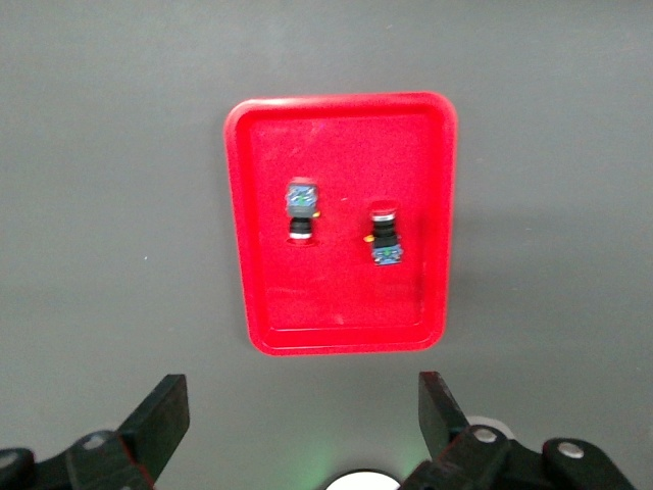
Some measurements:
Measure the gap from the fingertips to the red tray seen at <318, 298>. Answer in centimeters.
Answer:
Approx. 38.6 cm
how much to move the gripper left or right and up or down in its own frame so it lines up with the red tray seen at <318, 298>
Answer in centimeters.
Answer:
Left: 0.5 cm; down: 4.0 cm
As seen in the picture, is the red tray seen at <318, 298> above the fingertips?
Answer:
Yes
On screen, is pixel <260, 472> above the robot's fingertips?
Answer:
No
